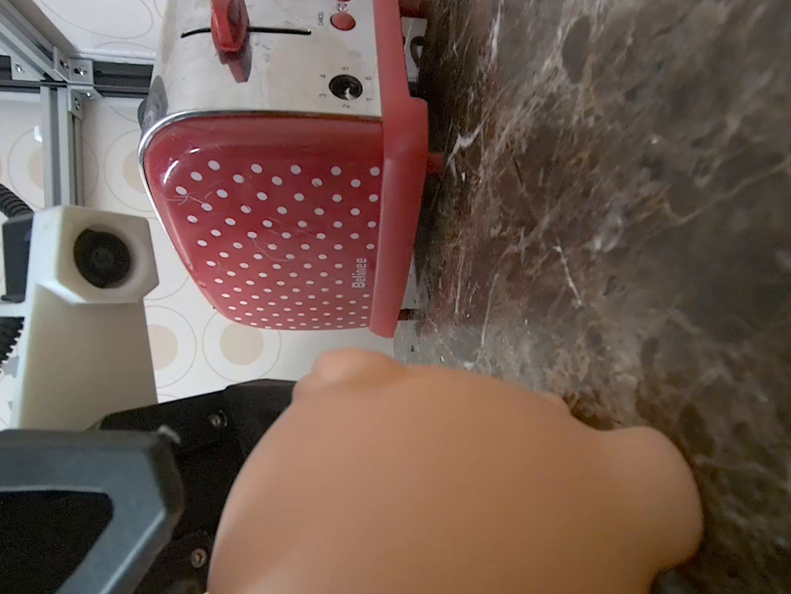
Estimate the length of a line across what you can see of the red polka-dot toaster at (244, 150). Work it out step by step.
Real size ≈ 17.3 cm
Opposite edges: (139, 154), (427, 145)
Size in pixels = √((427 − 139)² + (154 − 145)²) = 288 px
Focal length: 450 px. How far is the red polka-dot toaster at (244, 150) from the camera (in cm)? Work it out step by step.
Depth = focal length × real size / size in pixels = 450 × 17.3 / 288 = 27.0 cm
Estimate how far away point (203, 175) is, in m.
0.274
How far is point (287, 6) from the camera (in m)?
0.296
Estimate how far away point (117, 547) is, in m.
0.098
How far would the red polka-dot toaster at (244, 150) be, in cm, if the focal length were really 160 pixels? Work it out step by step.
Depth = focal length × real size / size in pixels = 160 × 17.3 / 288 = 9.6 cm
